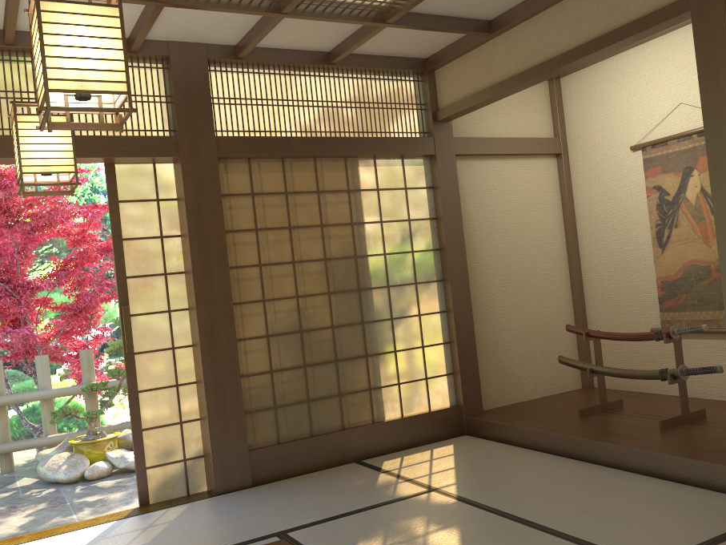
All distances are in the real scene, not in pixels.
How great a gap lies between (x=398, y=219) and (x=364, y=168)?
1.55 ft

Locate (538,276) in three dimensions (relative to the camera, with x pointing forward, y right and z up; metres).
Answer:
(6.17, 1.52, -0.03)

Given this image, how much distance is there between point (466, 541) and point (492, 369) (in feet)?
8.55

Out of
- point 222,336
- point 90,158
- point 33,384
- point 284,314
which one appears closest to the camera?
point 90,158

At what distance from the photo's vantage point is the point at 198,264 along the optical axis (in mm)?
4665

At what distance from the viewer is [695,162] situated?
17.2 ft

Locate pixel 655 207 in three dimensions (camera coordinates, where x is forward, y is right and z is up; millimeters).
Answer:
(5565, 2289, 510)

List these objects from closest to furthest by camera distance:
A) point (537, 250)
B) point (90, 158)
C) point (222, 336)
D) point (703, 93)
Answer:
point (703, 93)
point (90, 158)
point (222, 336)
point (537, 250)

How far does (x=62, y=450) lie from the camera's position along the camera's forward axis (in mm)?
6317

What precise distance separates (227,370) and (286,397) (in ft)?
1.69

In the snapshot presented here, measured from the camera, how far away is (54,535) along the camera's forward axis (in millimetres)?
4118

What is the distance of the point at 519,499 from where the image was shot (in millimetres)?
3893

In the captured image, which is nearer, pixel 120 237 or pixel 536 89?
pixel 120 237

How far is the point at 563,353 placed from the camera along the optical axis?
625 centimetres

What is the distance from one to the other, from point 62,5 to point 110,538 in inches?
121

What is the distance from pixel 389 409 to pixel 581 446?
1.46 meters

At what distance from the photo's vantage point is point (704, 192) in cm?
519

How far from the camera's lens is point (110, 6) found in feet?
6.37

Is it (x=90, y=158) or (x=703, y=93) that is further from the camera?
(x=90, y=158)

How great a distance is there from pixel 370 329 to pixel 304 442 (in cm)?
97

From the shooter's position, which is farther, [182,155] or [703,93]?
[182,155]

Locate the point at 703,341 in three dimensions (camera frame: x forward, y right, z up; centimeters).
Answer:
(533, 255, -51)

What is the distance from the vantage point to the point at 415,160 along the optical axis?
5650 mm
